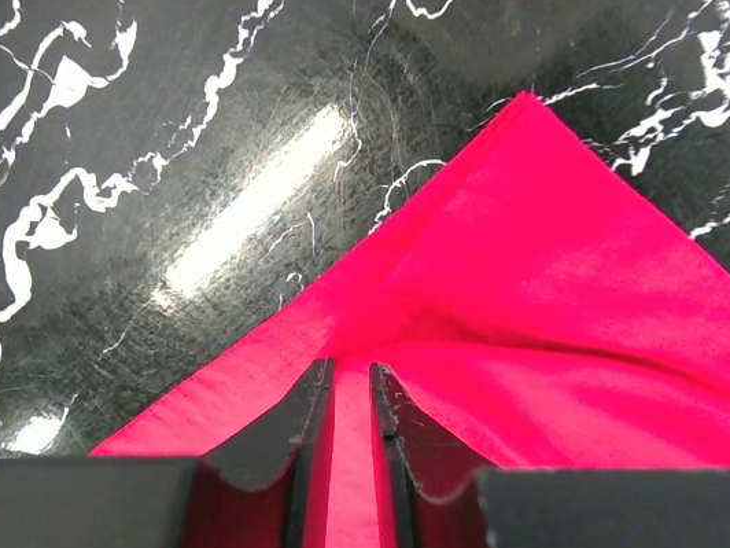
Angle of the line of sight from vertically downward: 14 degrees
